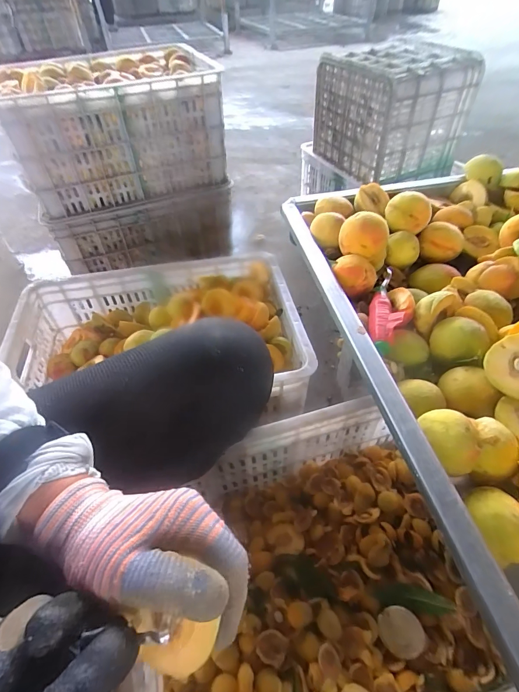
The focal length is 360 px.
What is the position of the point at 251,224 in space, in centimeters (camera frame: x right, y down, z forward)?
(-3.4, -51.6, 154.3)

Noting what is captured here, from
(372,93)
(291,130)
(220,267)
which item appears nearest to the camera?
(220,267)

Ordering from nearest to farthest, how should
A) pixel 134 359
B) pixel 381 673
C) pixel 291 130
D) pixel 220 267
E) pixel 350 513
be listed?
1. pixel 134 359
2. pixel 381 673
3. pixel 350 513
4. pixel 220 267
5. pixel 291 130

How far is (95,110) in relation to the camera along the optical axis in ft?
2.68

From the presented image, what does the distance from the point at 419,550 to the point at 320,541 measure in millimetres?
142

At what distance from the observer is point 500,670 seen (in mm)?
448

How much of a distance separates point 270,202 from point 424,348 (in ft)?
4.43

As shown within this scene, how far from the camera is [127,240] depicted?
3.489ft

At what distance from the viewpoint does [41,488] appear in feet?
0.76

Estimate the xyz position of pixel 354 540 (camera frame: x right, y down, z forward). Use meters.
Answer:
(0.144, 0.294, 0.548)

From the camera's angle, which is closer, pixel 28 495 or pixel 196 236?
pixel 28 495

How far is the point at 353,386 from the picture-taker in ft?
1.84

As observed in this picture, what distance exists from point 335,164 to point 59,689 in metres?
1.31

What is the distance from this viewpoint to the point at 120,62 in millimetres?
981

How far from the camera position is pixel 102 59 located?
1000 mm

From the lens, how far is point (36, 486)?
9.01 inches

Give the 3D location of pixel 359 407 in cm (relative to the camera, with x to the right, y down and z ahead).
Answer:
(15.0, 9.2, 54.2)

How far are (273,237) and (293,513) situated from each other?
1076mm

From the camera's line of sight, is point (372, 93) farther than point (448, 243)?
Yes

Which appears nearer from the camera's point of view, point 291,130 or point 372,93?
point 372,93

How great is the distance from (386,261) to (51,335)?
0.71 meters

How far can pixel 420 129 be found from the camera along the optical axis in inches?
39.47

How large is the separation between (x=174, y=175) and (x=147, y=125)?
14.5 cm
